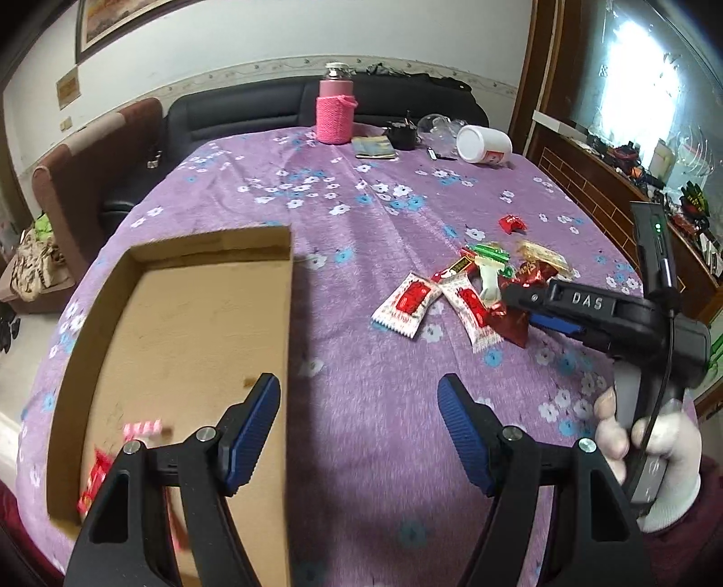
Report the depth value at the candy near (402, 310). A rough figure will do. Say it as you would aloud.
Answer:
twenty-four centimetres
Teleop here, how wide is the candy near (402, 310) so I can set the jaws? A rough figure will do. Say it as you would aloud.
Answer:
four centimetres
Can you tell how far the cardboard box near (186, 320) is from the camera? A rough figure will do. Say it as you would aloud.
Answer:
twenty-two centimetres
